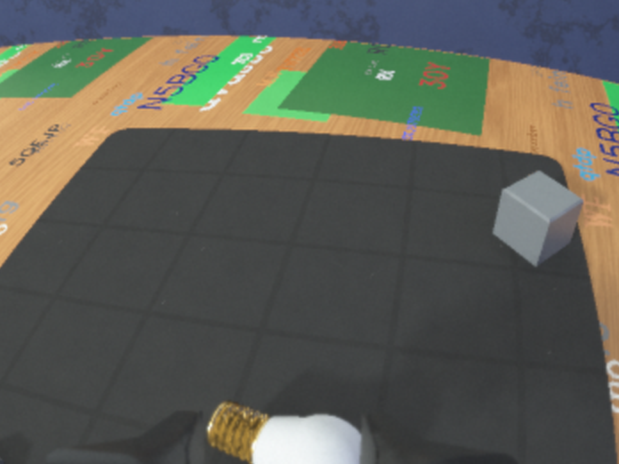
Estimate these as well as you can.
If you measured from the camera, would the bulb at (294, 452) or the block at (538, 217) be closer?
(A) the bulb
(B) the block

(A)

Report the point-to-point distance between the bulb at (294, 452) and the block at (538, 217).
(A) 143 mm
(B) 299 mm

(A)

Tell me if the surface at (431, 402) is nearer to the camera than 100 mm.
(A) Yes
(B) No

(B)

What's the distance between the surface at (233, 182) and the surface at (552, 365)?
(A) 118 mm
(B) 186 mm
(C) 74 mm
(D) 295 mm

(B)

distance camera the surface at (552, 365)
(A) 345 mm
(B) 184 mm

(B)

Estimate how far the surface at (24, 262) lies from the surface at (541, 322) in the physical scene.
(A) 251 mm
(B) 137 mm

(A)

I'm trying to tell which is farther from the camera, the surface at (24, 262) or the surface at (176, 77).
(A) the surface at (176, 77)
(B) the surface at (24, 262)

(A)

